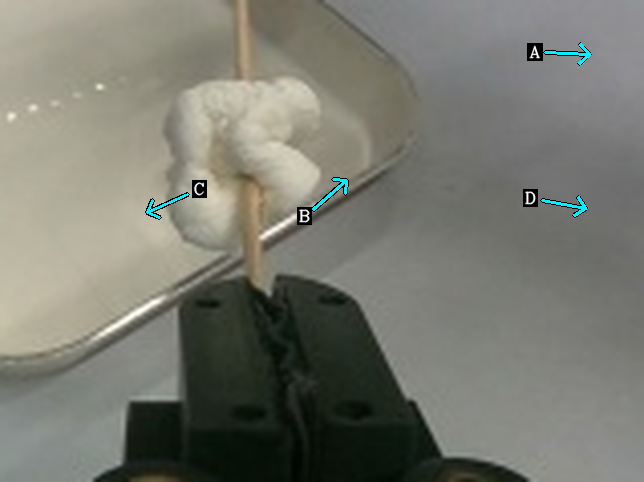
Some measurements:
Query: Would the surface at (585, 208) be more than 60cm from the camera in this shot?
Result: no
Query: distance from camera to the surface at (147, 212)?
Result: roughly 22.9cm
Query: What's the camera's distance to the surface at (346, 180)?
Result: roughly 25.1cm
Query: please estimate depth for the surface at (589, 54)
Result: roughly 30.8cm
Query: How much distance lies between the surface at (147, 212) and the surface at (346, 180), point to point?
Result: roughly 5.7cm
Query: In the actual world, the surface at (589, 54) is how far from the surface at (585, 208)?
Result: roughly 6.9cm
